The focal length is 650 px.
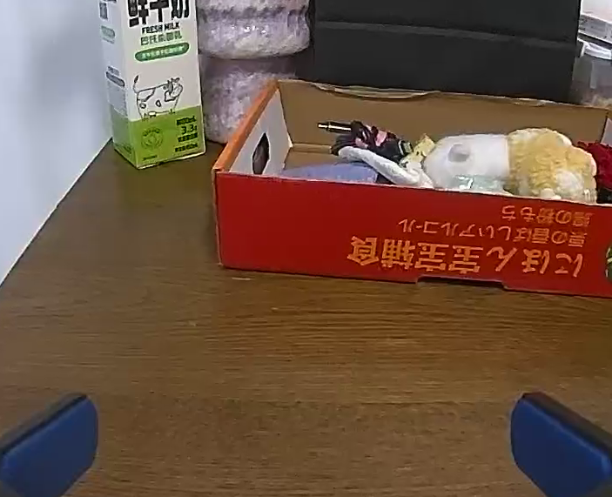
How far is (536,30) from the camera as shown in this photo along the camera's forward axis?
55.2 cm

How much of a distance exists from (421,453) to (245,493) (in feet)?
0.279

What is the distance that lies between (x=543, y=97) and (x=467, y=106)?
81 mm

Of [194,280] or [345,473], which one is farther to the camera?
[194,280]

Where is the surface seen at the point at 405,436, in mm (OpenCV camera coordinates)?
(48, 91, 302)

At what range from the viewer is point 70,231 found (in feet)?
1.554

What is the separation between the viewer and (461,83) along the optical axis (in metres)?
0.582

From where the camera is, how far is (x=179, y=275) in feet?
1.391

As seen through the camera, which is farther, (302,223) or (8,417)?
(302,223)

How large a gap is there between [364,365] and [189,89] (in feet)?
1.087

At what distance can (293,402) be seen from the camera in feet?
1.058

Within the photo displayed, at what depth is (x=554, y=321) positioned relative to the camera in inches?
15.00

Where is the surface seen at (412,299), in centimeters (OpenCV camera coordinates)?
(6.6, 3.2, 40.2)

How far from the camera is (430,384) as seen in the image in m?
0.334

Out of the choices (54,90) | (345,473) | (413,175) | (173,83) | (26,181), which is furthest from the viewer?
(26,181)

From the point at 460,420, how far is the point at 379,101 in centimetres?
34.8

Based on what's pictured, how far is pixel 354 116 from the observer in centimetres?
59.0
